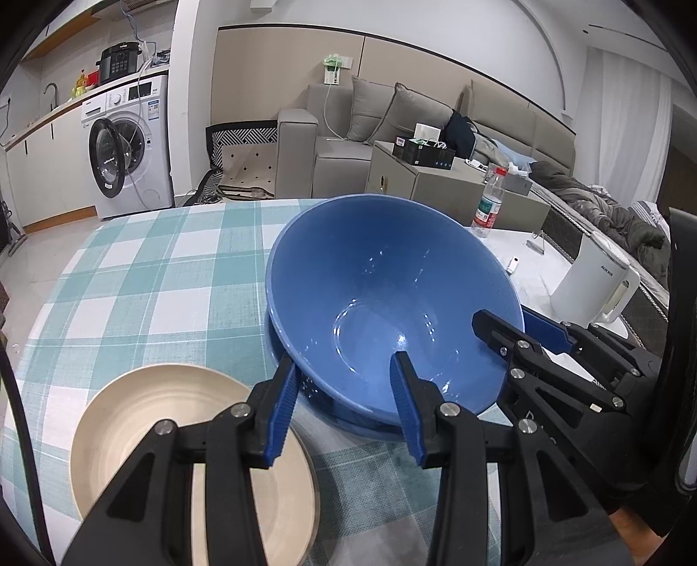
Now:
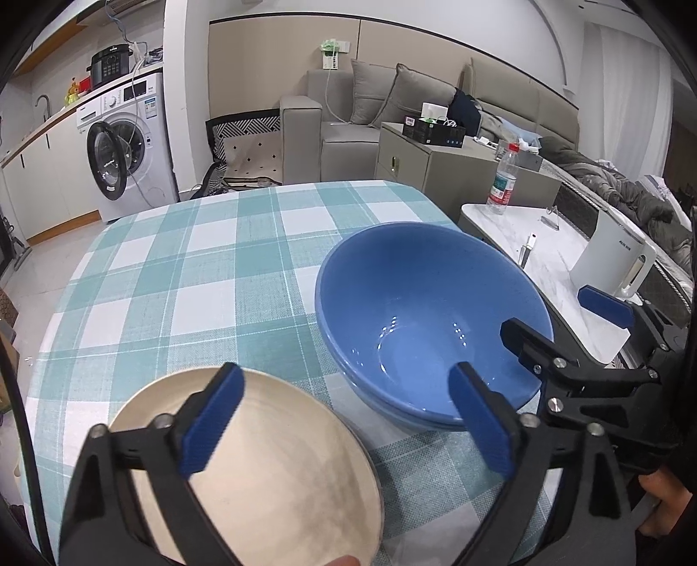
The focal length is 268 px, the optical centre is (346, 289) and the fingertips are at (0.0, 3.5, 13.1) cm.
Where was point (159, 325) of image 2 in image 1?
[139, 324]
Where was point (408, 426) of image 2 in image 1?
[356, 435]
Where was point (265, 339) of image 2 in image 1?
[232, 344]
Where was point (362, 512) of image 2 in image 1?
[288, 512]
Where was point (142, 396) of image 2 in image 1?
[114, 386]
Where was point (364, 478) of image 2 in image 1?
[299, 480]
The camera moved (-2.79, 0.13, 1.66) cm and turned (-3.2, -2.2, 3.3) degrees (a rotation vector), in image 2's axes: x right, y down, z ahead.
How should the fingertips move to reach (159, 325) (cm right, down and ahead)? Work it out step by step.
Match in image 1: (139, 324)
Lens distortion: too large to triangulate
Estimated depth: about 24.0 cm
Right of the camera: about -20.6 cm
Down from the camera: about 4.0 cm
Offset = (right, down, depth) - fingertips = (-20.6, 4.0, 24.0) - (0.0, 3.5, 13.1) = (-20.6, 0.5, 10.9) cm
Between the fingers? no
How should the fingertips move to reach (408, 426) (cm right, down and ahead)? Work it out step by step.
Match in image 1: (356, 435)
Lens distortion: too large to triangulate
Estimated depth: about 19.4 cm
Right of the camera: about 5.0 cm
Down from the camera: about 11.2 cm
Offset = (right, down, depth) - fingertips = (5.0, 11.2, 19.4) - (0.0, 3.5, 13.1) = (5.0, 7.7, 6.3) cm
Between the fingers? no
